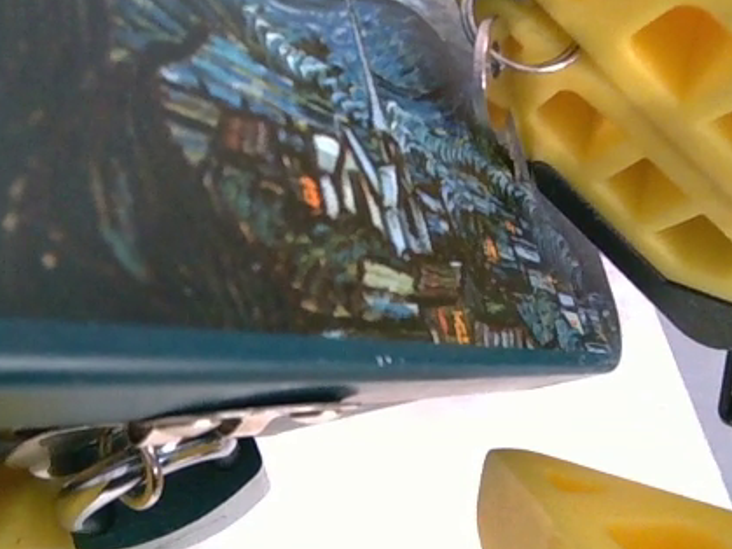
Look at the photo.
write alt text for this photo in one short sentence a close-up of a dark box with a swirling painted village scene on it, near yellow gripper parts on a white surface.
How far back from the lens is pixel (393, 429)? Maybe 19.6 cm.
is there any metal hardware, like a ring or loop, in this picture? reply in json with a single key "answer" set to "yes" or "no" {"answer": "yes"}
Tell me: pixel (409, 413) or the Starry Night tin at (170, 65), which is nearer the camera? I'd say the Starry Night tin at (170, 65).
Give me the depth of pixel (250, 60). 5.6 cm from the camera.
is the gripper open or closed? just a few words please it looks open
